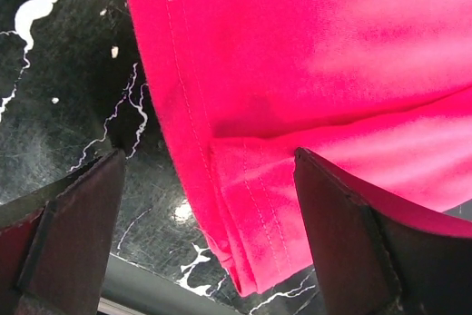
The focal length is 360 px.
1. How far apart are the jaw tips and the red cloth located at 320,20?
The fingertips are 7.3 centimeters from the red cloth located at 320,20.
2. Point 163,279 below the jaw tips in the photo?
Yes.
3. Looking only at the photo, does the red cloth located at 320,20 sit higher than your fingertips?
Yes.
